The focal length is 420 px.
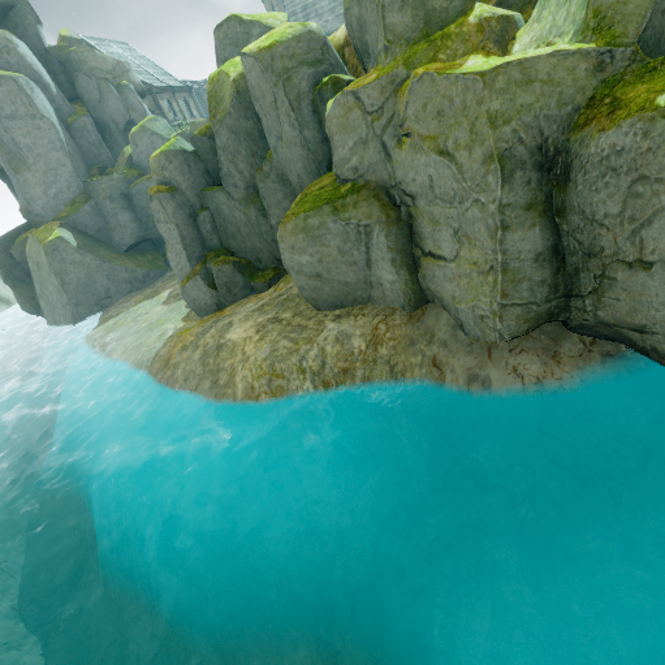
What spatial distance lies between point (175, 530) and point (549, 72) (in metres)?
12.5

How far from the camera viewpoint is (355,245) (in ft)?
32.2

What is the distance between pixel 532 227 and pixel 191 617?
38.5 ft

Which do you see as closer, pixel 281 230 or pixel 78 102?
pixel 281 230

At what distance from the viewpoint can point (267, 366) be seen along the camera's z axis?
10.9 meters

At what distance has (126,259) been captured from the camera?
30.5 m

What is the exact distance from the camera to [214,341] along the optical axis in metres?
13.1

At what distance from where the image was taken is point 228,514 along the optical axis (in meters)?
10.4

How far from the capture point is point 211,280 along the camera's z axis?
16667 mm

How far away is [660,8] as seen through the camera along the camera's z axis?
5719 mm

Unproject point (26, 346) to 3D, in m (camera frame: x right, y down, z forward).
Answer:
(-35.11, 1.95, 51.21)

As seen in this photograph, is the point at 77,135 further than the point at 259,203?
Yes

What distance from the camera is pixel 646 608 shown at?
504cm

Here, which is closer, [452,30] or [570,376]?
[570,376]

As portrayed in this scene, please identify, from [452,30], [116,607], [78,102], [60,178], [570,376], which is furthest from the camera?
[78,102]

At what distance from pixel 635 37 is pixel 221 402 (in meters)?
10.9

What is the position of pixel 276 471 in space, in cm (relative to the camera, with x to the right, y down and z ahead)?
(-135, 348, 1019)

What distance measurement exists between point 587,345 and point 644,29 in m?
4.70

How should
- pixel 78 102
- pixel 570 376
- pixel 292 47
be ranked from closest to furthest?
pixel 570 376 → pixel 292 47 → pixel 78 102

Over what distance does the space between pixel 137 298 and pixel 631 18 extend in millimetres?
27003

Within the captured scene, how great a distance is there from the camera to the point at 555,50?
5.90 metres

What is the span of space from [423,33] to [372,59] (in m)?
2.03

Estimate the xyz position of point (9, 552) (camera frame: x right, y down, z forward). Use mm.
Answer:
(-13866, 9587, 18437)
